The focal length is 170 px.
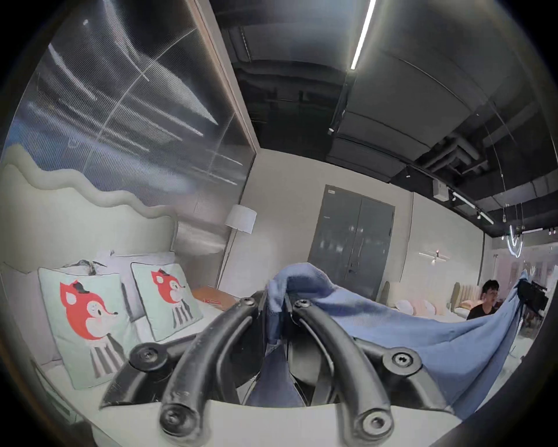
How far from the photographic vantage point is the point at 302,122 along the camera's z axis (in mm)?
3011

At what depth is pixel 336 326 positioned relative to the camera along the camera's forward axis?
0.209ft

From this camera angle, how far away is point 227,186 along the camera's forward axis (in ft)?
7.227

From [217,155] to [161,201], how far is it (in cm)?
92.7

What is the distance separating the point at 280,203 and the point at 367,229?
1601mm

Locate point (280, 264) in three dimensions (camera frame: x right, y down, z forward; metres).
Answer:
(0.025, 0.679, 2.663)

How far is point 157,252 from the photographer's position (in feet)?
3.322

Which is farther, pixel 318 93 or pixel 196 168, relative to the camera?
pixel 318 93

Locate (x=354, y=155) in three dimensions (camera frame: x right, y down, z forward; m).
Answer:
(1.231, -1.116, 2.402)

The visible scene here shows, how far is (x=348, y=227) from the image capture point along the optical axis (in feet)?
8.809

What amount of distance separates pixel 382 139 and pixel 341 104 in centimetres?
78.4

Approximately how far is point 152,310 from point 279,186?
2.586 meters

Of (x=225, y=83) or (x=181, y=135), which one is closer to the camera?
(x=181, y=135)

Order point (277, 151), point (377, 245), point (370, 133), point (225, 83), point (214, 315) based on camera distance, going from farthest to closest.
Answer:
point (277, 151), point (377, 245), point (370, 133), point (225, 83), point (214, 315)

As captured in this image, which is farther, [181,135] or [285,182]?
[285,182]

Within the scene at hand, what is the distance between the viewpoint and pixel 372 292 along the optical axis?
2505mm

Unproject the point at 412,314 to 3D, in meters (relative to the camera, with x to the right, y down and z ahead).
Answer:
(2.096, 1.429, 1.777)

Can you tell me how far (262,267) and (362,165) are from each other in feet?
8.140

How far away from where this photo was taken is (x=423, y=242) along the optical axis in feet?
8.200

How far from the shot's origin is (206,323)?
0.866m

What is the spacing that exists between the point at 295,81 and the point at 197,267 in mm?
3038

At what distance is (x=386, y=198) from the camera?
2.697 meters

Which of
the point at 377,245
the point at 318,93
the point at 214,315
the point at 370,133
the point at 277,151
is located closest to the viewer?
the point at 214,315
